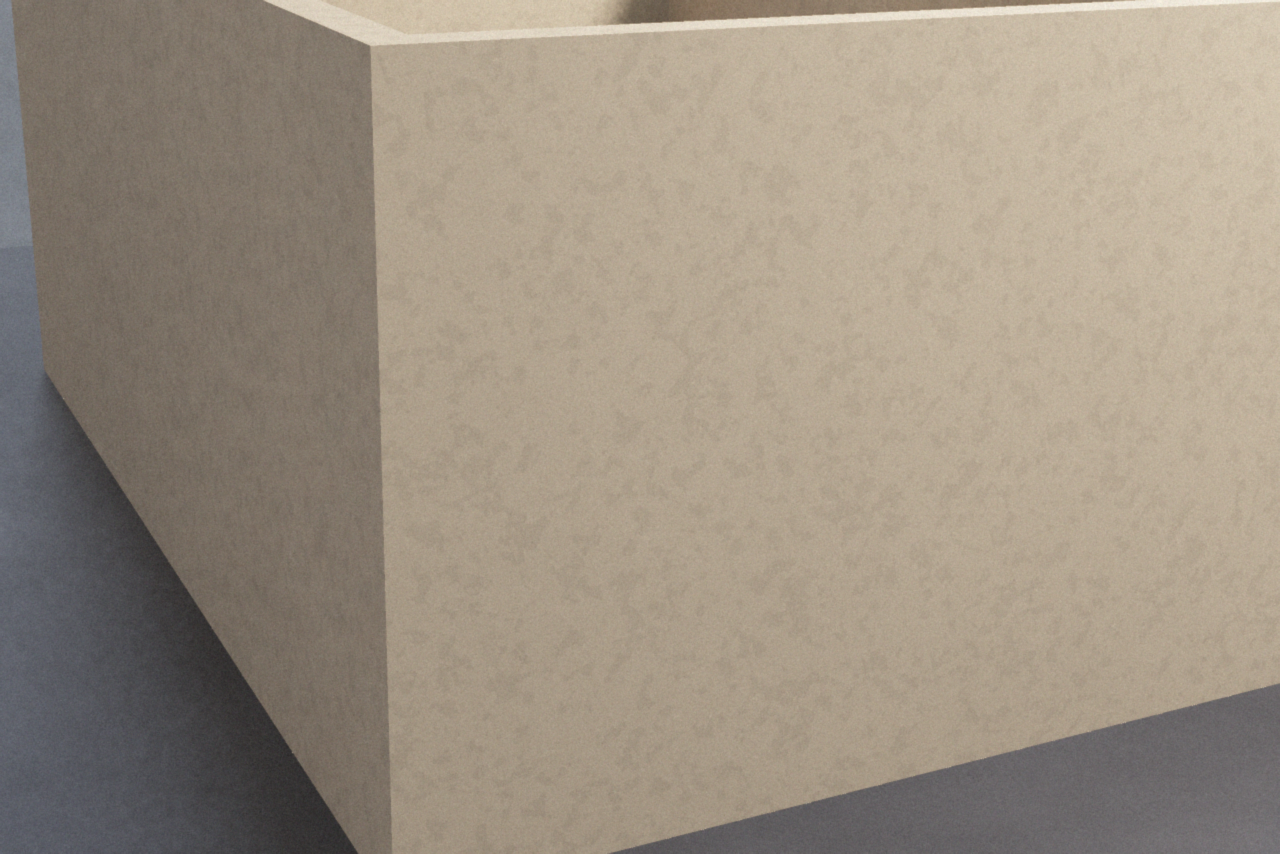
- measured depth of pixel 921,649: 420 millimeters.
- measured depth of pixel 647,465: 372 millimeters.
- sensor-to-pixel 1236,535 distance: 454 millimeters.
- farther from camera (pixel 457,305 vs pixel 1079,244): Pixel 1079,244.
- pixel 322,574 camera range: 392 millimeters.
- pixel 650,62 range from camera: 345 millimeters.
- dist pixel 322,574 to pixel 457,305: 79 millimeters.
